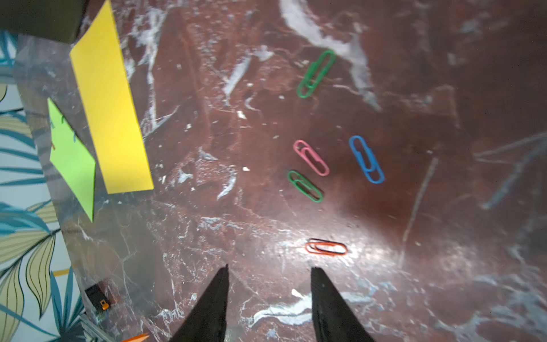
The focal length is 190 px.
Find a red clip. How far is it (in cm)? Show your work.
Pixel: (326, 246)
Endpoints: (304, 244), (348, 250)
Apparent span = sqrt((348 - 304)^2 + (250 - 244)^2) = 44 px
True span ≈ 2.9 cm
Depth = focal length * true span / apparent span = 190 * 2.9 / 44 = 12.5 cm
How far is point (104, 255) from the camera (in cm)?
38.9
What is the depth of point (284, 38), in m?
0.123
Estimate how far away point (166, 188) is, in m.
0.226
